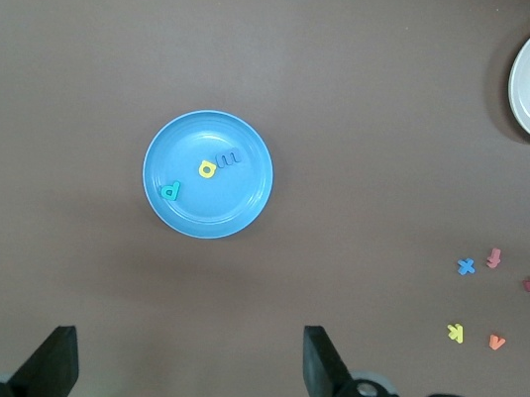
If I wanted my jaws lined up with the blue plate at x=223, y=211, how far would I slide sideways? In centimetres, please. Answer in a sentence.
I need to move sideways to line up with the blue plate at x=223, y=211, and the move is 2.1 cm right.

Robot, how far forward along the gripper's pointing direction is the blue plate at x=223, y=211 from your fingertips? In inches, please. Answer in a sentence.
The along-axis distance from the fingertips to the blue plate at x=223, y=211 works out to 17.6 in.

